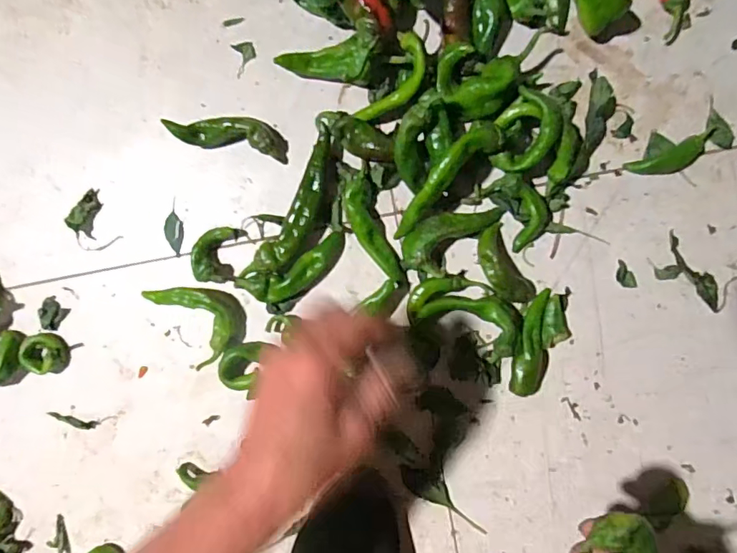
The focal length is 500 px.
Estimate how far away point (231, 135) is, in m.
0.408
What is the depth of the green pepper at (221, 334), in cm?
42.2
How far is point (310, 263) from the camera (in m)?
0.410
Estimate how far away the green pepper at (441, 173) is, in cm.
38.7
